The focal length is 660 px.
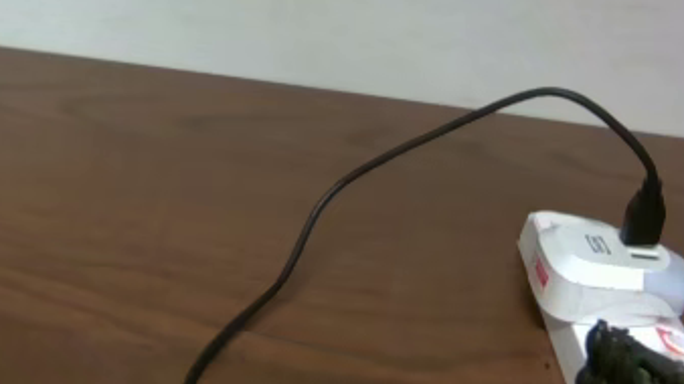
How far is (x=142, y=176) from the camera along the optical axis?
0.449 meters

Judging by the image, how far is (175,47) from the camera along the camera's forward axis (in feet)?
1.983

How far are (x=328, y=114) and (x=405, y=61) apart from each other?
0.092m

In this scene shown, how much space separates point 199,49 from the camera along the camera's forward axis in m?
0.605

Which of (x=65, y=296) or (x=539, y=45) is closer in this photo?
(x=65, y=296)

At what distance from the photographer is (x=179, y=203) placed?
0.427 m

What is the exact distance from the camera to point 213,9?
585mm

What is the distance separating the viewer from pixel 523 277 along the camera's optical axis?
417 millimetres

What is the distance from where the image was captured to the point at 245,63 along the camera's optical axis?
2.009 ft

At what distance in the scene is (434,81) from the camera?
620mm

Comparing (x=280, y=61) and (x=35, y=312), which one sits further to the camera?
(x=280, y=61)

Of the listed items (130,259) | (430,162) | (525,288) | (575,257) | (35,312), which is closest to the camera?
(35,312)

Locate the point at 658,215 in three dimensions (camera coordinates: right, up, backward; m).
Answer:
(0.156, -0.011, -0.357)

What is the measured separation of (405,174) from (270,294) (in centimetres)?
17.7

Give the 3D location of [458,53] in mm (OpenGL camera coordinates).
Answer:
(101, 124, -606)

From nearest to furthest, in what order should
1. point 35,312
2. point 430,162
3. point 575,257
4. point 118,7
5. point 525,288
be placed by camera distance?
point 35,312 < point 575,257 < point 525,288 < point 430,162 < point 118,7

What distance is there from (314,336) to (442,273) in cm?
9.9

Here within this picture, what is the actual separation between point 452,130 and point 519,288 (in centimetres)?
20.4

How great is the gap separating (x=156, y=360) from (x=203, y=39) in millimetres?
369

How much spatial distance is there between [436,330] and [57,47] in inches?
18.07

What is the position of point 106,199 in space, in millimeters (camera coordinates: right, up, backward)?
(-156, -5, -418)

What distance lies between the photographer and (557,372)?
354 millimetres
